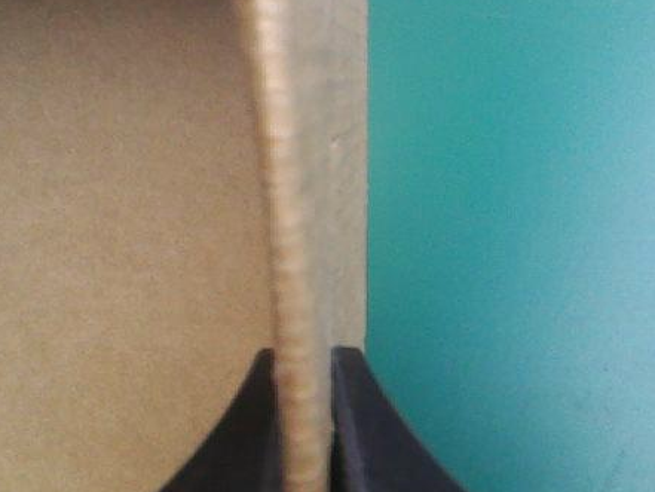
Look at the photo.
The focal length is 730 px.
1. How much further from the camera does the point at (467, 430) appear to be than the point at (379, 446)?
28.6 cm
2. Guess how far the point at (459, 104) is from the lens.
45.1 cm
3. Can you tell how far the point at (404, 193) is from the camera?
43.9 cm
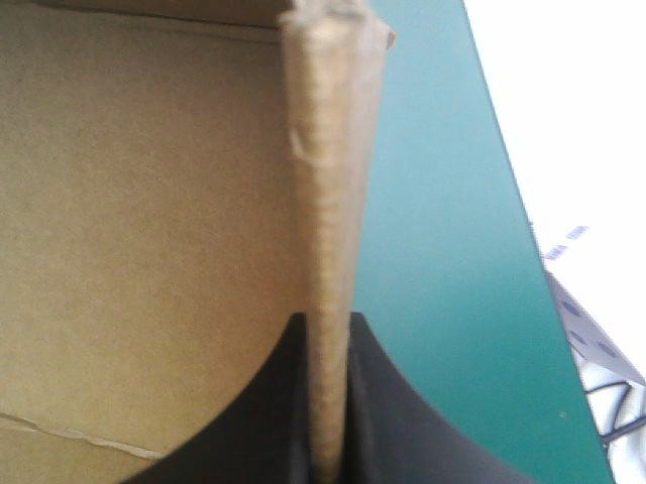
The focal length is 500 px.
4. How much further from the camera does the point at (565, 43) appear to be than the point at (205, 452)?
28.5 cm
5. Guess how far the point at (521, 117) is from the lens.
34.7 cm
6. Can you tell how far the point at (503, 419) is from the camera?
30.0 cm
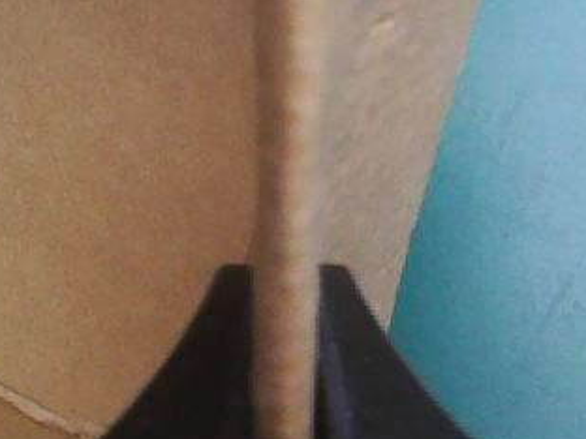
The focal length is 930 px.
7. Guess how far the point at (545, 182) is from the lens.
33.8 cm
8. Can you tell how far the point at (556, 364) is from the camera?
33.1 cm
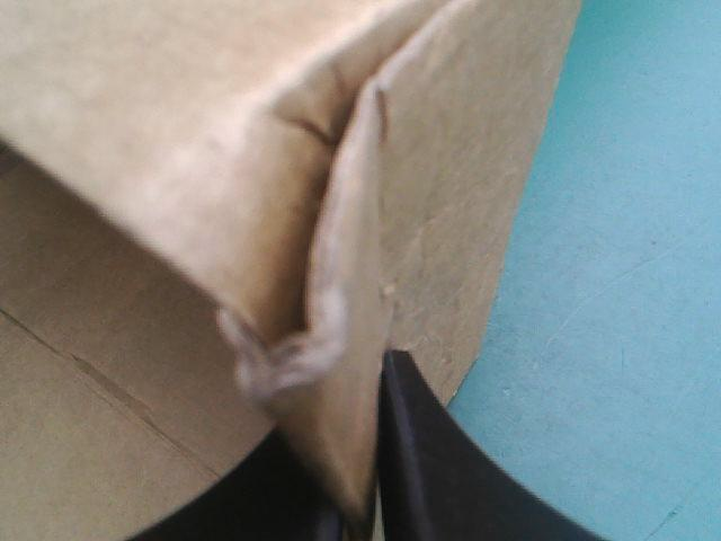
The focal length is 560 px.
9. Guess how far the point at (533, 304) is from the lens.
23.3 cm
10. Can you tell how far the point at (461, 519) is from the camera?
6.3 cm
